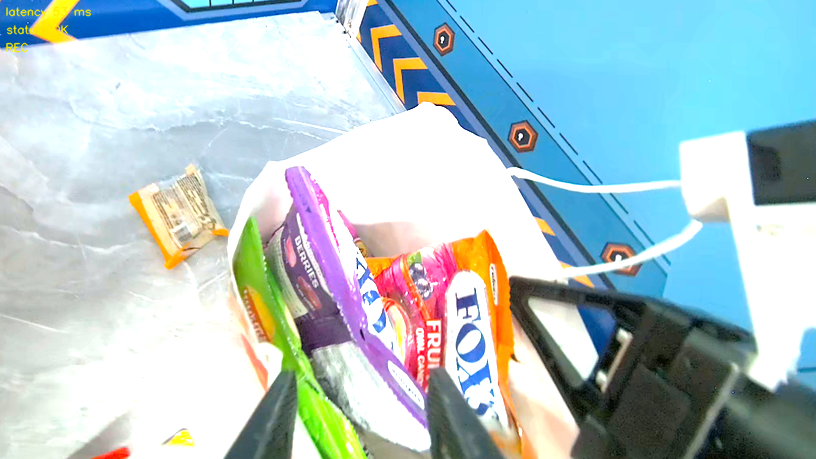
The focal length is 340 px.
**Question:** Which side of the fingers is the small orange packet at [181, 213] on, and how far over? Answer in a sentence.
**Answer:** To be in line with the small orange packet at [181, 213], the fingertips should slide 0.201 m left.

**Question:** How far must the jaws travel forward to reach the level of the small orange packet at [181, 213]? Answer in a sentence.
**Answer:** Counting only the direction the gripper points, the small orange packet at [181, 213] is ahead of the jaw tips by 0.275 m.

